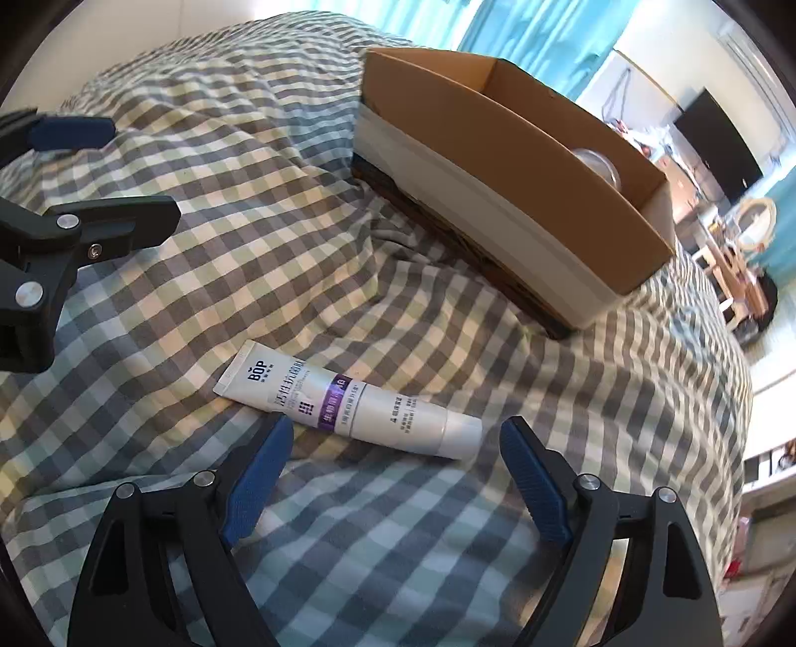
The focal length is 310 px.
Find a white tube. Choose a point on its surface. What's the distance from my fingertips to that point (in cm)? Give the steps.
Where the fingertips would meet: pixel (400, 419), depth ≈ 12.9 cm
White tube: pixel (263, 378), depth ≈ 12.2 cm
Forward = object depth − fingertip depth = 12.2 − 12.9 = -0.7 cm
Right of the fingertips ≈ -5.8 cm
Down from the fingertips ≈ -1.8 cm
Total distance = √(forward² + right² + down²) = √((-0.7)² + (-5.8)² + (-1.8)²) = 6.1 cm
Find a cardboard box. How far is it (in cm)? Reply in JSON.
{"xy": [460, 138], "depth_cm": 14.1}
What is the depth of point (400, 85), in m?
0.139
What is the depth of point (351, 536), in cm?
8.4
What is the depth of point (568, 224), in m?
0.134
